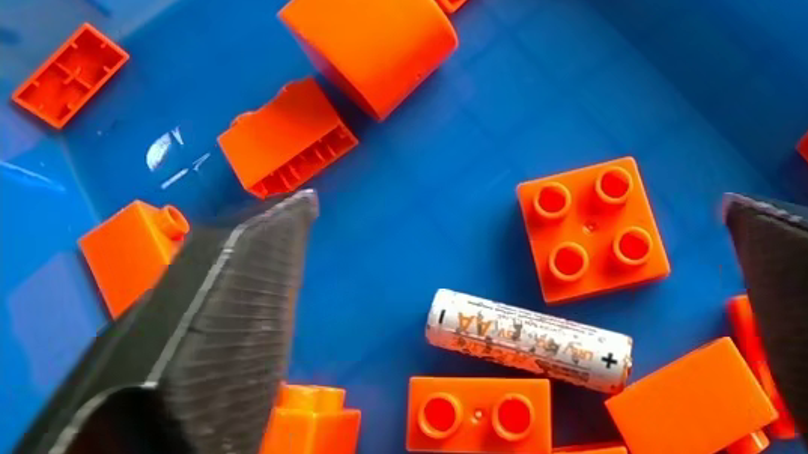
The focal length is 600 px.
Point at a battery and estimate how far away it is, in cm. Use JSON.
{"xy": [590, 357], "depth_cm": 13.1}
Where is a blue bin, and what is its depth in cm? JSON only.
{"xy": [771, 6], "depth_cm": 17.0}
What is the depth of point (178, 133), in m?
0.18
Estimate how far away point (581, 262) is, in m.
0.14
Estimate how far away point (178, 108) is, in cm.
18.1
